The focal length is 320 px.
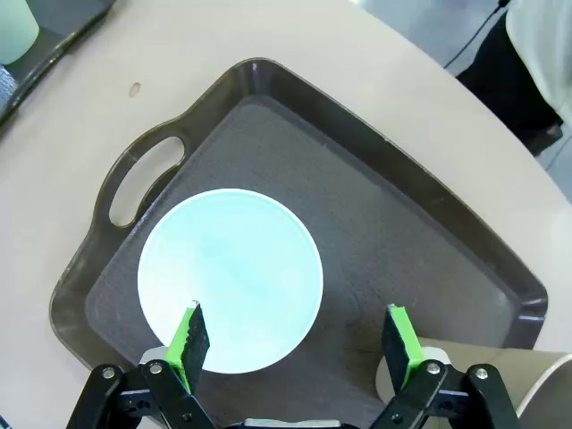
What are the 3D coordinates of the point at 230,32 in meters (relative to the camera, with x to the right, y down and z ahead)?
(-0.059, -0.185, 0.276)

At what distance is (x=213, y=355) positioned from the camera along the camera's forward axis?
0.584 ft

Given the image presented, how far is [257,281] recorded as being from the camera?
0.194 meters

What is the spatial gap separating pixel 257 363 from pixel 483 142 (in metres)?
0.307

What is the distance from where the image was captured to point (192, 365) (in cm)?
10.8

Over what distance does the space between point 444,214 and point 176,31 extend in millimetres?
309

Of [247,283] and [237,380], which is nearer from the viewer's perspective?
[247,283]

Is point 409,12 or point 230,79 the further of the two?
point 409,12

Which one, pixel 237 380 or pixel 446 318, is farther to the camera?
pixel 446 318

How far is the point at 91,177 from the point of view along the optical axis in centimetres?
23.7

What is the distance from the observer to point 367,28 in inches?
11.84

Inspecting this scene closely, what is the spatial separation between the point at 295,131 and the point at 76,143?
0.644ft

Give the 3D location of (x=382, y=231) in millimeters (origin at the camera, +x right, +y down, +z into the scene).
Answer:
(76, 8, 260)

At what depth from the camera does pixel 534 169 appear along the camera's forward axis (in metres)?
0.307

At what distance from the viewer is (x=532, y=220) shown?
29.3cm

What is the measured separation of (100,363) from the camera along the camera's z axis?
20.1 centimetres

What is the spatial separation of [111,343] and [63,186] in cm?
13.9
